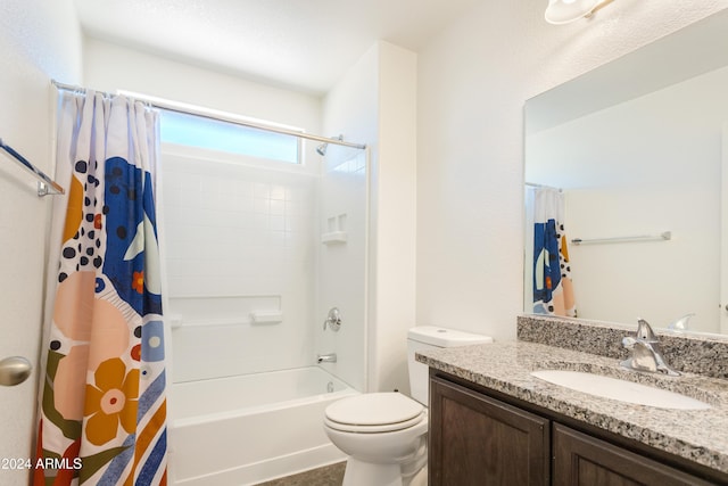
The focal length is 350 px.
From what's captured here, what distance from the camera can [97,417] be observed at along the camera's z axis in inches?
54.6

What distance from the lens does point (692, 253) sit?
41.6 inches

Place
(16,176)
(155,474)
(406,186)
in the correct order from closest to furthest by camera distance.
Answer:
(16,176) → (155,474) → (406,186)

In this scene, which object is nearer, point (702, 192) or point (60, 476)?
point (702, 192)

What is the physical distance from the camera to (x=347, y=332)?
7.73ft

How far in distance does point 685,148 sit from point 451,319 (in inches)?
46.9

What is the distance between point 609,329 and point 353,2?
74.1 inches

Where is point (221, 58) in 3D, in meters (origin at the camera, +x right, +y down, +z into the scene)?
(-0.97, -1.25, 2.36)

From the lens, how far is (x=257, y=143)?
2773 mm

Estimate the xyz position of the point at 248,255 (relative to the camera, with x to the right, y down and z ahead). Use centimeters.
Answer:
(-88, 10, 266)

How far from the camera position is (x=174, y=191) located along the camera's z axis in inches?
96.0

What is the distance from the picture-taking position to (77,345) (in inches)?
55.8

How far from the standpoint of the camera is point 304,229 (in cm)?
288

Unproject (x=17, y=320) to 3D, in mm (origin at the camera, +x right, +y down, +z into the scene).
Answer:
(-1086, 242, 1090)

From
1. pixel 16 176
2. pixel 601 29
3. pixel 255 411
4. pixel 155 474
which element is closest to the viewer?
pixel 16 176

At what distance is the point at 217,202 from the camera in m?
2.57

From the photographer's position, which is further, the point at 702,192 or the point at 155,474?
the point at 155,474

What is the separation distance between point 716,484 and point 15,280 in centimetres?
174

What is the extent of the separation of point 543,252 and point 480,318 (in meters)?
0.45

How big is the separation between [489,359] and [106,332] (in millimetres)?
1501

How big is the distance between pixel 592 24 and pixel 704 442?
4.55ft

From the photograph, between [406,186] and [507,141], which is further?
[406,186]

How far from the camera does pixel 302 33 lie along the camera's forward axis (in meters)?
2.05
